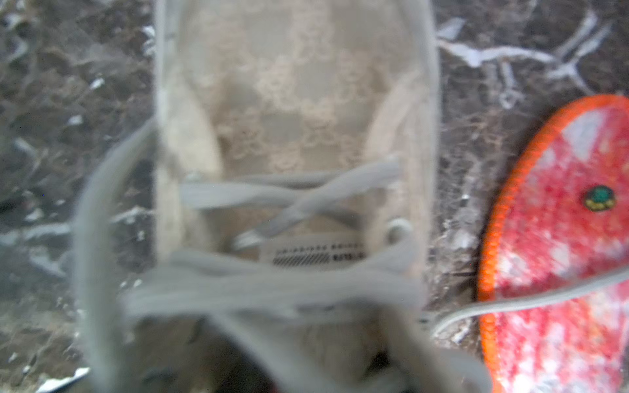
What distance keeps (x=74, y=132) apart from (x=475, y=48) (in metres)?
0.20

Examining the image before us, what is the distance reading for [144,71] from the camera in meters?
0.10

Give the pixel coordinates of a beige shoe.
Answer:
[295,102]

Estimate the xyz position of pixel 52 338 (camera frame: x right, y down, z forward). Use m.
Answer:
(-0.144, 0.071, 0.122)

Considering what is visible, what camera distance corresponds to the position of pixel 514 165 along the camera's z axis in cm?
11.3

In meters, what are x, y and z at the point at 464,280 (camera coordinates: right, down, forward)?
(0.084, 0.040, 0.121)

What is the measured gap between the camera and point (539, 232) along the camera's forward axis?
0.350 ft

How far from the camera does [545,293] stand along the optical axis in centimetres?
10.4

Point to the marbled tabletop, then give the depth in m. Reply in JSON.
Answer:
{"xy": [67, 102], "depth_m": 0.106}

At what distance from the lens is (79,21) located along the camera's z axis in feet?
0.33

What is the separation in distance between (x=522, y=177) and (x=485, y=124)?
2.9 cm

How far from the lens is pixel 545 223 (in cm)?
10.7

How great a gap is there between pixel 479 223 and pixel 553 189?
3.4cm

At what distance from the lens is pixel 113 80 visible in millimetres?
105

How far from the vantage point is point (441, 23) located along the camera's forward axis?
4.07 inches

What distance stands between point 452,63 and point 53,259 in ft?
0.73
